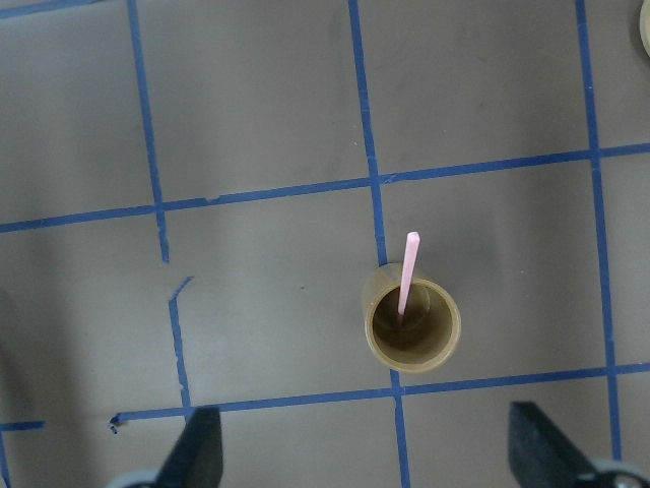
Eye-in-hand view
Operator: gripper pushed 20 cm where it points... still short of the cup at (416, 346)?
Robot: yep
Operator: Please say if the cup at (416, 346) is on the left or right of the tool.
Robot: right
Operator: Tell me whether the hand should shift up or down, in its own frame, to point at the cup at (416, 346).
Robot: down
